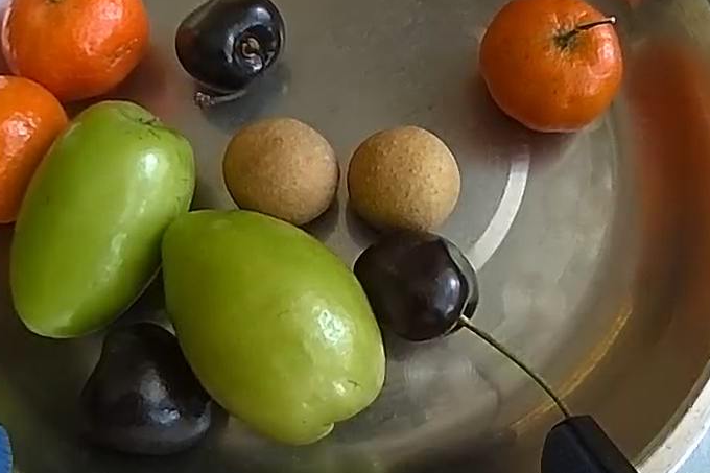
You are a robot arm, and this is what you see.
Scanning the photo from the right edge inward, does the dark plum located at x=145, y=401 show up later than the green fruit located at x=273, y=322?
yes
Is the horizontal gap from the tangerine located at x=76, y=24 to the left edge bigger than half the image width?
no
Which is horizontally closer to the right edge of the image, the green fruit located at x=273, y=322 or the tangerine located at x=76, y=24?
the green fruit
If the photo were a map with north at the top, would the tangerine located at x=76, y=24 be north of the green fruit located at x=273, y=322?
yes
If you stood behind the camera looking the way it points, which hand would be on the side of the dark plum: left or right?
left
